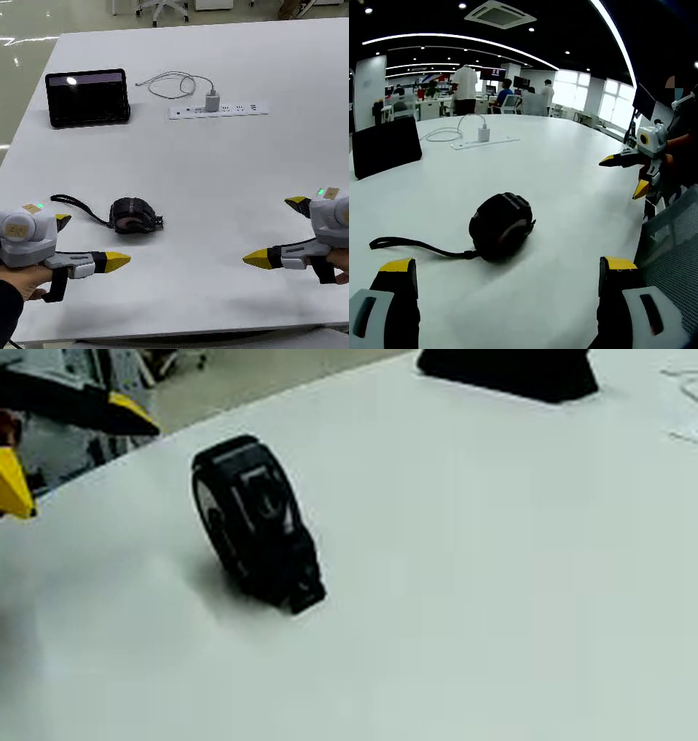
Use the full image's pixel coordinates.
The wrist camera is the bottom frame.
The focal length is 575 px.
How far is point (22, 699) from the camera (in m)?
0.271
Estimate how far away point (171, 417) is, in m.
3.166
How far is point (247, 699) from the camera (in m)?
0.267
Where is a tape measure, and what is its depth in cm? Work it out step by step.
Location: (256, 520)
Endpoints: (221, 442), (288, 610)
Span in the image = √((288 − 221)² + (610 − 442)²) = 181 px
Real span ≈ 10.6 cm
Depth = focal length × real span ÷ span in the image = 575 × 10.6 ÷ 181 = 33.7 cm
